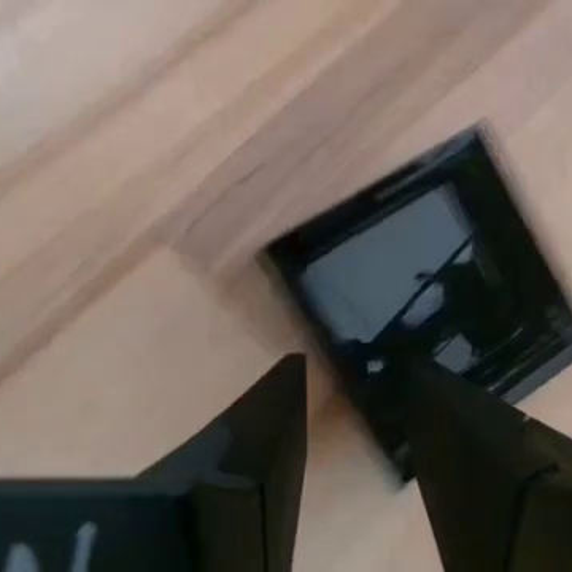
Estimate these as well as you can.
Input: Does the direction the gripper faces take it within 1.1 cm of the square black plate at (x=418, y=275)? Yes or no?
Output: no
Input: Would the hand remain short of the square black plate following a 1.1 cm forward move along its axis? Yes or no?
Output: yes
